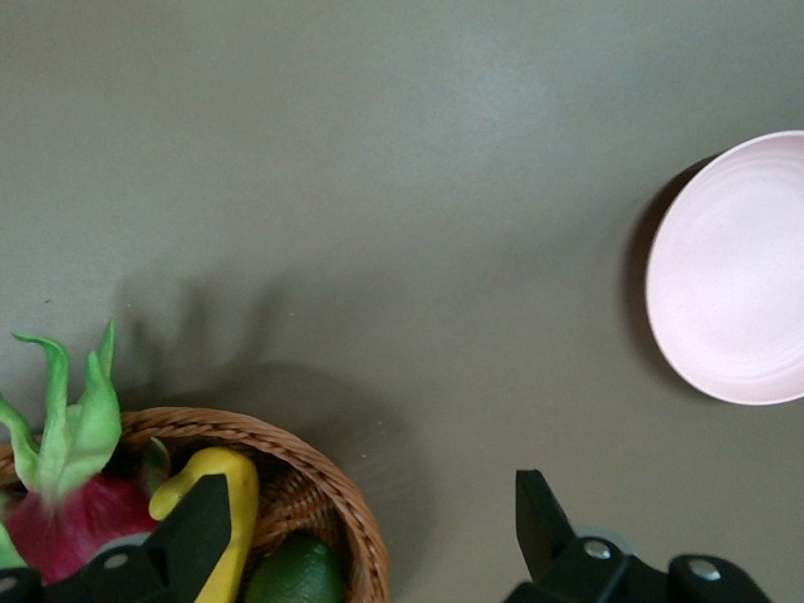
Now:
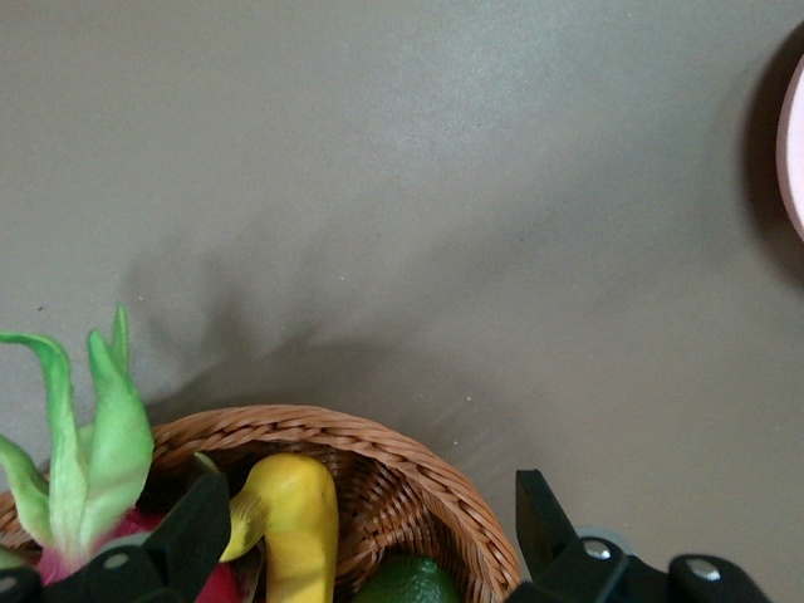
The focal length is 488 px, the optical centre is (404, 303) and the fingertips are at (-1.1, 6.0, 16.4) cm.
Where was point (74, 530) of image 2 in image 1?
[54, 483]
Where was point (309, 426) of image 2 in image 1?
[241, 430]
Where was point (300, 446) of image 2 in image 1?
[233, 443]
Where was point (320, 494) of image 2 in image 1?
[243, 482]
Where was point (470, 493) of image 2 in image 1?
[356, 498]
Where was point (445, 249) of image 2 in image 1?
[377, 304]
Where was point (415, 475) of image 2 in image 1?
[316, 479]
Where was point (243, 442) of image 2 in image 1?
[190, 434]
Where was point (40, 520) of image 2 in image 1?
[29, 471]
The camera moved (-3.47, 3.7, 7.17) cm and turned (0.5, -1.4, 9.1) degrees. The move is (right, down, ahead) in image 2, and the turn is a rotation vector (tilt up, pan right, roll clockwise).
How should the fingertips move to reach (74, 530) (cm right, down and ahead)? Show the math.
Same point in image 1: (54, 483)
Lens distortion: small, but the shift is too small to rely on once the turn is undone
Estimated depth: about 18.3 cm
Right of the camera: about -12.5 cm
Down from the camera: about 8.6 cm
From the fingertips = (right, down, depth) - fingertips = (-12.5, 8.6, 18.3) - (-1.1, 6.0, 16.4) = (-11.4, 2.6, 1.9) cm
Between the fingers? no
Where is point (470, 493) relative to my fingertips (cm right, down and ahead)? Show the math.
Same point in image 1: (356, 498)
Lens distortion: small
Corrected for the turn = (356, 498) rotated by (-0.5, 1.4, -9.1) degrees = (400, 507)
Shift in x = 400 - 470 = -70 px
Pixels from centre = 400 - 404 = -4 px
Depth = (focal length * move right - pixels from centre * move ahead) / shift = (488 * (-3.47) - (-4) * 7.17) / (-70) = (-1693.36 - (-28.68)) / (-70) = -1664.68 / (-70) = 23.8 cm
Right of the camera = (x - centre x) * depth / focal length = (470 - 404) * 23.8 / 488 = 3.2 cm
Down from the camera = (y - centre y) * depth / focal length = (493 - 303) * 23.8 / 488 = 9.3 cm
From the fingertips = (right, down, depth) - fingertips = (3.2, 9.3, 23.8) - (-1.1, 6.0, 16.4) = (4.3, 3.3, 7.4) cm
Between the fingers? no
